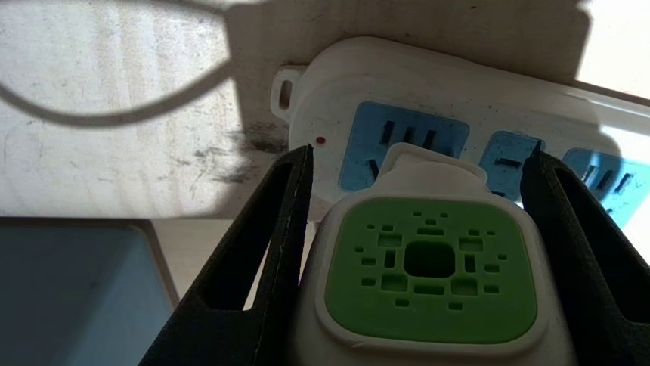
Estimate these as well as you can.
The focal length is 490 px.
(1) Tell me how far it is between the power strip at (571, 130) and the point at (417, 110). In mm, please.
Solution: 47 mm or so.
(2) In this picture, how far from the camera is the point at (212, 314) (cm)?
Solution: 7.9 cm, roughly.
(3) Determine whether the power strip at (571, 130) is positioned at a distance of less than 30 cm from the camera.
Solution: Yep.
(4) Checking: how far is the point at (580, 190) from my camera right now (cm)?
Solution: I'd estimate 10.1 cm.
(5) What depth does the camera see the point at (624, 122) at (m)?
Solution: Depth: 0.142 m.
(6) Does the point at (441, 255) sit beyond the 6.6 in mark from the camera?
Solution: Nope.
